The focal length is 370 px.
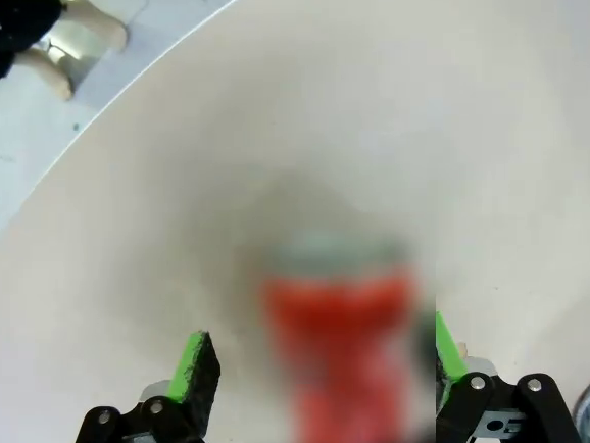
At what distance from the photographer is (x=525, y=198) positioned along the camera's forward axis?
146mm

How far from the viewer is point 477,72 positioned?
0.435 feet

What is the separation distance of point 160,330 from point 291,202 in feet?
0.262

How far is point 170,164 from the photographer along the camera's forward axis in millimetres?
135

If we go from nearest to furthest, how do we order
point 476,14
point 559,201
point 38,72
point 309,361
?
point 309,361 → point 476,14 → point 559,201 → point 38,72

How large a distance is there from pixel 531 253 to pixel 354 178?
96 mm

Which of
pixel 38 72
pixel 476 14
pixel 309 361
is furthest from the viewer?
pixel 38 72

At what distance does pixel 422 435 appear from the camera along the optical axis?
7.6 cm

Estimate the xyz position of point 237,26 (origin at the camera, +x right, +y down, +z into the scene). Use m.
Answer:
(-0.022, -0.074, 0.125)

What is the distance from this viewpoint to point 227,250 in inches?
5.67

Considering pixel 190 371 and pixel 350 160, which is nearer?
pixel 190 371

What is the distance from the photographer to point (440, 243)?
0.148 m

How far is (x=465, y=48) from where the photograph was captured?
0.130 m

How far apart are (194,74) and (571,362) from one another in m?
0.255

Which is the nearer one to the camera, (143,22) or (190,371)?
(190,371)

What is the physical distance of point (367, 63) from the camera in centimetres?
13.1

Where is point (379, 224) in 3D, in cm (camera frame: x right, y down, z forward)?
(3.3, 0.1, 14.5)

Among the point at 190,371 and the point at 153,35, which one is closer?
the point at 190,371

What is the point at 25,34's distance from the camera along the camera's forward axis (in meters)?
0.576

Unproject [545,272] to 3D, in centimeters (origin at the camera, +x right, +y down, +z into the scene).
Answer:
(12.5, 2.4, 15.5)

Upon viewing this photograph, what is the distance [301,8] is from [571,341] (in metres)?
0.224

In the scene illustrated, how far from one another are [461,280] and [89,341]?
0.572 ft

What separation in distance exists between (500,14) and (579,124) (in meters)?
0.066
